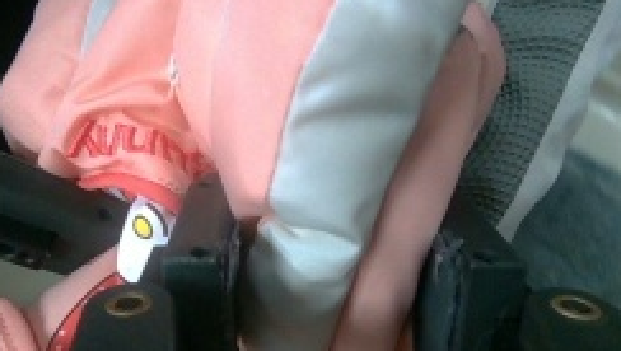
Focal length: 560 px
Operator: camera to point (278, 204) distance pls
Robot: 7.7cm
Operator: Estimate the camera's range to point (151, 36).
Robot: 10.2cm
Operator: Please give distance of point (321, 85) from point (255, 13).
Robot: 1.4cm
